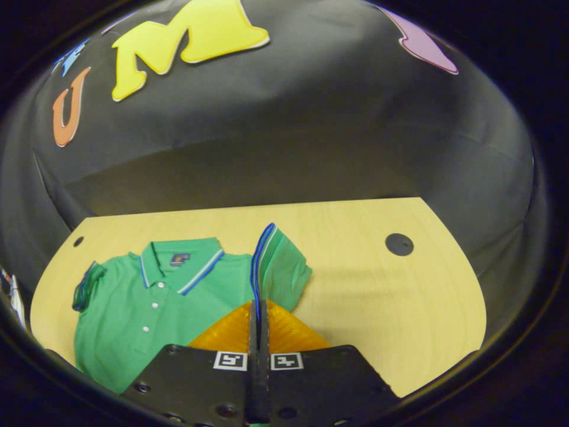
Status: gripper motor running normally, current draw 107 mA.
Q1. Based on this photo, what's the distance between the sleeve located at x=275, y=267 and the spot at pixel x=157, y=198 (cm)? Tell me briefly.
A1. approx 38.2 cm

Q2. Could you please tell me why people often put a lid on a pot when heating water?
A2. A lid keeps the heat in, so the water boils faster.

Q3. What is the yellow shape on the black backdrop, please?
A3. It is a large cutout of the letter M.

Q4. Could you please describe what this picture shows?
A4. A robotic gripper is at a light wooden table with a green polo shirt on it, in front of a black backdrop decorated with colorful letters.

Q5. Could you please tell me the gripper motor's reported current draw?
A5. 107 mA

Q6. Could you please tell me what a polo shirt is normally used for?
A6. Wearing on the upper body

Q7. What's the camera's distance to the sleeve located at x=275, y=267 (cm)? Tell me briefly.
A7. Maybe 16.8 cm.

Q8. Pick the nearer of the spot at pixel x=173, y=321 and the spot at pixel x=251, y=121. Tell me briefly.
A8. The spot at pixel x=173, y=321 is nearer.

